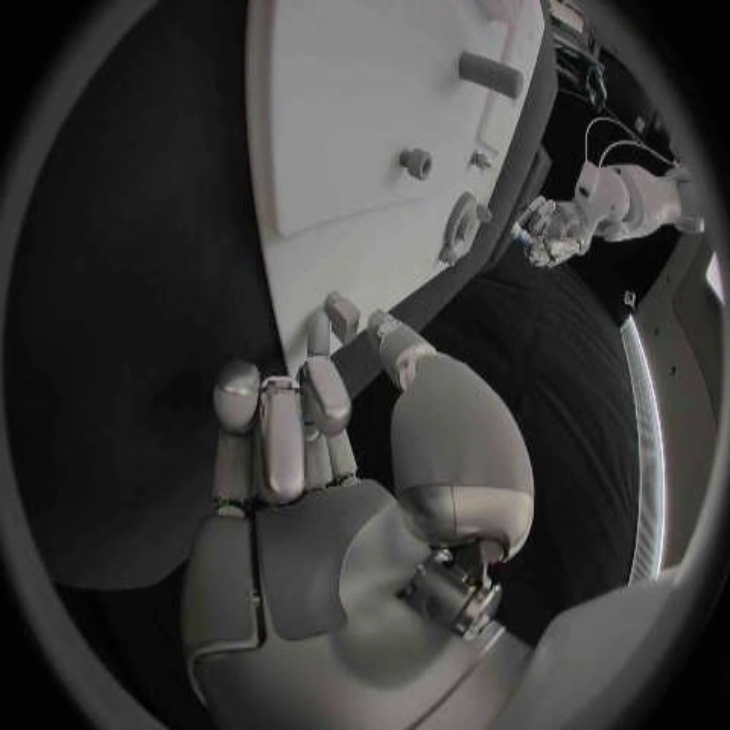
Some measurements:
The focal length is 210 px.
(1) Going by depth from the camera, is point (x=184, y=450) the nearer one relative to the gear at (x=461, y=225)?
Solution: Yes.
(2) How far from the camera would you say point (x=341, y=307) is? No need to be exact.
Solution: Around 5 inches.
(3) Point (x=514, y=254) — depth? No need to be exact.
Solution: 48 inches, roughly.
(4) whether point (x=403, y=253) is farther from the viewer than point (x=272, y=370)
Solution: Yes.
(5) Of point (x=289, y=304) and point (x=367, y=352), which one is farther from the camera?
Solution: Probably point (x=367, y=352).
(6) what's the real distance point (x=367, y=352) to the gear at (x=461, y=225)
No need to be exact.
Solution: Somewhere around 7 inches.
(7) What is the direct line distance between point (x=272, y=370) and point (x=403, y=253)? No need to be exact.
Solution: Roughly 5 inches.
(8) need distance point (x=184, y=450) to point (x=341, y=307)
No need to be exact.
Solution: That's roughly 6 inches.
